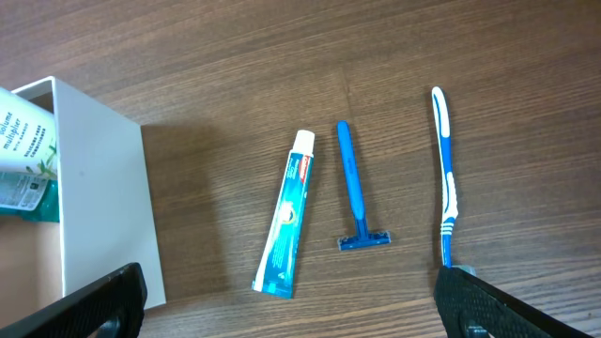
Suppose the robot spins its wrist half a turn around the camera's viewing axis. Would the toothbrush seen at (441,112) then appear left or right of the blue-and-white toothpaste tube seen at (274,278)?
left
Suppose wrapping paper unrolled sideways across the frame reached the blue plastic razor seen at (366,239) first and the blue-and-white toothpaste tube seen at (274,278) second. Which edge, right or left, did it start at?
right
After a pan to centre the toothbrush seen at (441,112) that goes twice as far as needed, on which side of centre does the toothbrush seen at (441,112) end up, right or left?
left
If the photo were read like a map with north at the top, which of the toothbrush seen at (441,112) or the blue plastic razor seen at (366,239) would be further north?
the toothbrush
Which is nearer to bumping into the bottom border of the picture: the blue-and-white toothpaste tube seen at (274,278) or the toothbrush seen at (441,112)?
the blue-and-white toothpaste tube
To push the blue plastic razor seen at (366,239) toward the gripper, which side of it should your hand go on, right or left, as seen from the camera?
right
